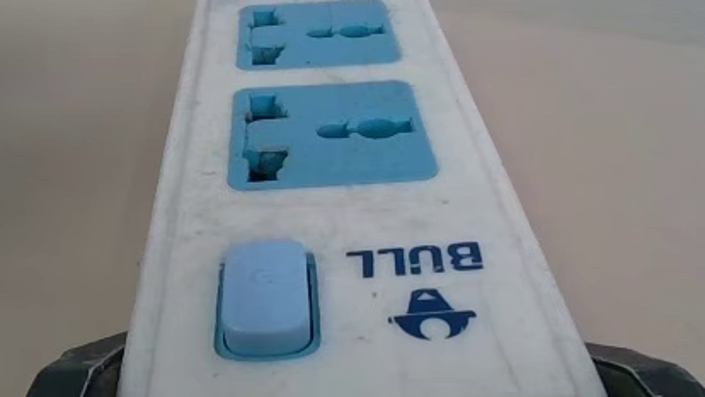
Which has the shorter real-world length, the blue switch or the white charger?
the blue switch
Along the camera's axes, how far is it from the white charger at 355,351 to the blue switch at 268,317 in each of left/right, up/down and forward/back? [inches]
0.4 inches left, then 0.2 inches up, then 0.0 inches back
